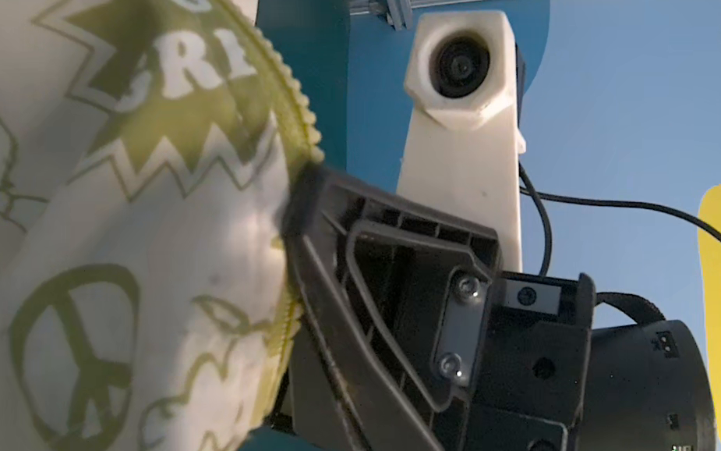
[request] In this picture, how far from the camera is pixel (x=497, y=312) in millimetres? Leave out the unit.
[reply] 151
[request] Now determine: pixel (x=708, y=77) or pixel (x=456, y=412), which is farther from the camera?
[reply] pixel (x=708, y=77)
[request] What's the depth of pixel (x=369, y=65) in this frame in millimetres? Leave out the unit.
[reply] 854
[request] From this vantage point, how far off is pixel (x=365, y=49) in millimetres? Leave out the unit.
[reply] 859
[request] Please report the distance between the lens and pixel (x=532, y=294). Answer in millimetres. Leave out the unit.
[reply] 156
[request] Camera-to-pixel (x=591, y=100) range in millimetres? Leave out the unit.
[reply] 760
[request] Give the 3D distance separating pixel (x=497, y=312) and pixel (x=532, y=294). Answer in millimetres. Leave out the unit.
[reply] 14
